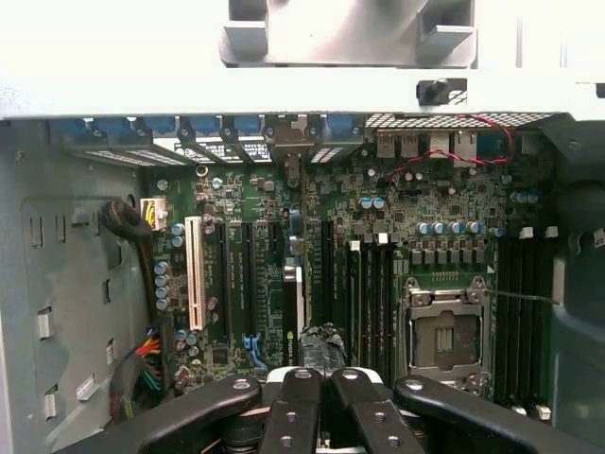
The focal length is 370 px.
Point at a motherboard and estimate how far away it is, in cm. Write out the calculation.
Position in the image: (364, 253)
Opposite edges: (154, 258), (498, 266)
Size in pixels = sqrt((498 - 154)^2 + (266 - 258)^2) = 344 px
Real size ≈ 27.5 cm
Depth = focal length * real size / size in pixels = 370 * 27.5 / 344 = 29.6 cm
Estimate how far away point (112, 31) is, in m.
0.288
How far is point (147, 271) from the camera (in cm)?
28.4
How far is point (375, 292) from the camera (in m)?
0.295
